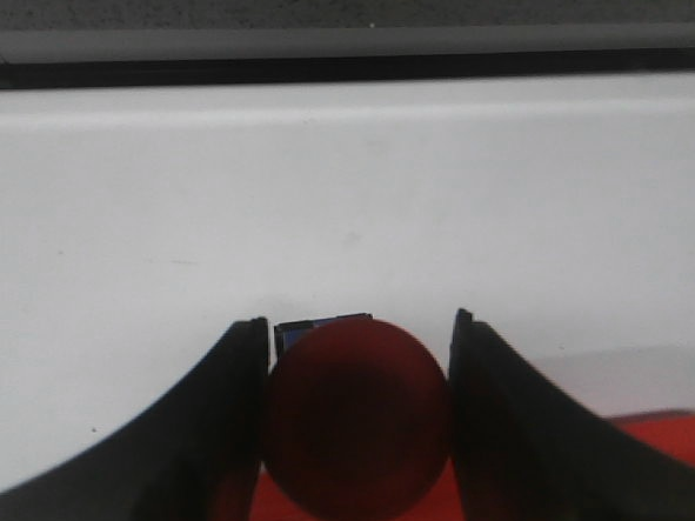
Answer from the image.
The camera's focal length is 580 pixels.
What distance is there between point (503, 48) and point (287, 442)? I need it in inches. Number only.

9.9

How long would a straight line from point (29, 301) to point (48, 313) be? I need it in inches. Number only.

0.4

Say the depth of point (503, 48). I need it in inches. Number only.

11.6

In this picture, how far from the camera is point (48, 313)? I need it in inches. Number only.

10.4

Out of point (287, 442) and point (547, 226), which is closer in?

point (287, 442)

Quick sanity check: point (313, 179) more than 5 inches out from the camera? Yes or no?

yes

